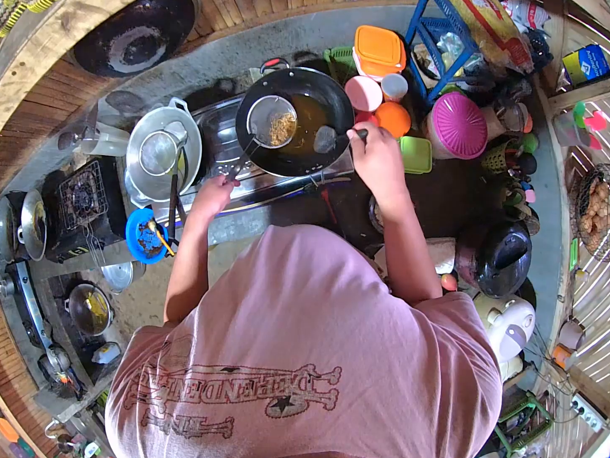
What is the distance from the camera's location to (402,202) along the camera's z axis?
1.365 ft

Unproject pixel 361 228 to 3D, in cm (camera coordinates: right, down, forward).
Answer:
(20.0, -0.2, 90.4)

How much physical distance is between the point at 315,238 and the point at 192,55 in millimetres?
673

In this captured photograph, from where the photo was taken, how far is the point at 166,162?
722mm

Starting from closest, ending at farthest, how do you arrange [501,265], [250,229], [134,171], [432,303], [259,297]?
[259,297]
[432,303]
[501,265]
[134,171]
[250,229]

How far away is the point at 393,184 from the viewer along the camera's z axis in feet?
1.326

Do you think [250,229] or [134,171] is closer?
[134,171]

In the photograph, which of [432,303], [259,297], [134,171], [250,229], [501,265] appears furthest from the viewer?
[250,229]

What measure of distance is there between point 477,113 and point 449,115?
119 mm

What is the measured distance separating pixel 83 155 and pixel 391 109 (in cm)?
127.0

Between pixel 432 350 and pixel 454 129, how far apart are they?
2.217 ft

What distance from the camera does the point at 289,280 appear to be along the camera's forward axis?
340 millimetres

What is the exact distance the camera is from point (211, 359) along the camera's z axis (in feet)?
0.744

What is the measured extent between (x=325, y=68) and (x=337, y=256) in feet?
2.501

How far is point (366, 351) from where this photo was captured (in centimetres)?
23.7

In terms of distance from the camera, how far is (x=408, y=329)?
0.872 feet

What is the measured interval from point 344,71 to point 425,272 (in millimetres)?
755

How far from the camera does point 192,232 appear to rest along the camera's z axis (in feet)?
1.578

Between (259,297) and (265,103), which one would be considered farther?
(265,103)

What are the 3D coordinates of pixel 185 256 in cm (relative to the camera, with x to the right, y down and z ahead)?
(-23.8, 5.7, 47.5)

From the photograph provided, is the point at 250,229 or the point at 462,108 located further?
the point at 250,229

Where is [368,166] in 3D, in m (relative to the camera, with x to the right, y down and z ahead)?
(0.106, -0.103, 0.411)

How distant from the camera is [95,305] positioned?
60.36 inches
